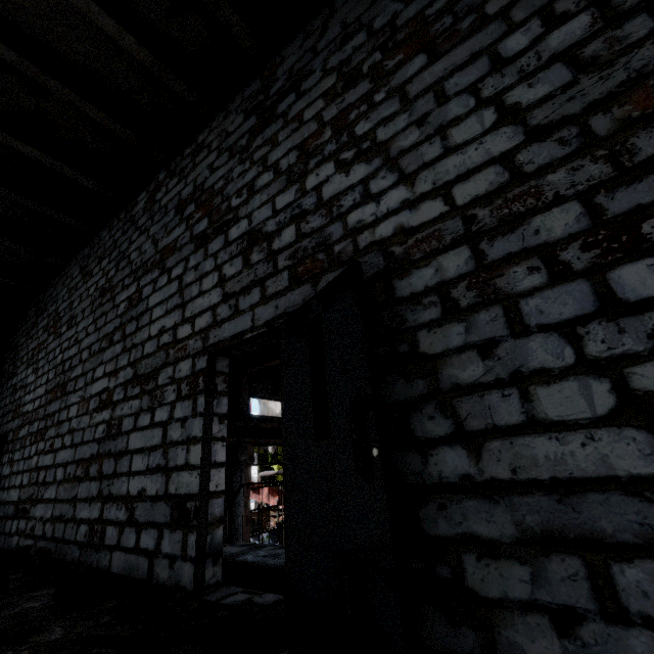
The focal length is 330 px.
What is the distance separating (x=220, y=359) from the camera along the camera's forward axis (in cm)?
379

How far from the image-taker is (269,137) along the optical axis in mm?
4137

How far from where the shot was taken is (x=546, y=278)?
1860 millimetres

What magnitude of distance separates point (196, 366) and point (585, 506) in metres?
3.50

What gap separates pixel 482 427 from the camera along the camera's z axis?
185cm

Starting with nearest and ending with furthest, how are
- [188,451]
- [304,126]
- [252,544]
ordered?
1. [188,451]
2. [304,126]
3. [252,544]

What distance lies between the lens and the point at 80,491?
464 cm

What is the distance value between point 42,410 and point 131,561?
4905mm

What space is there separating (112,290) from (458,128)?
6153mm

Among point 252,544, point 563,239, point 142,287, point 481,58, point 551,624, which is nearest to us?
point 551,624

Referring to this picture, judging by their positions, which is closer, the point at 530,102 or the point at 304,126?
the point at 530,102

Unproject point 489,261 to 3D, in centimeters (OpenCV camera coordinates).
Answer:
(103, -42, 207)

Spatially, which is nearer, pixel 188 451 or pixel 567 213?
pixel 567 213

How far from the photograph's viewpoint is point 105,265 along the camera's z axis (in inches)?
263

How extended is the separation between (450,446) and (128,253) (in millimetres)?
6400

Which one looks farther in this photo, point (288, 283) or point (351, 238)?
point (288, 283)

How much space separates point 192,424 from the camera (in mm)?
3482

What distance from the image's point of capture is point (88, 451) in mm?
4832

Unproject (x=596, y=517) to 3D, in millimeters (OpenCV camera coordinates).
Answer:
(1221, 864, 1482)

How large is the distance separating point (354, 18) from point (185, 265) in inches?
141

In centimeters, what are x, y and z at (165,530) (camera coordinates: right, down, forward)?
(-163, 205, 328)

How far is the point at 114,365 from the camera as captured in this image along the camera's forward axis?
5.09 meters

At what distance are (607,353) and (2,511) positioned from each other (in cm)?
977
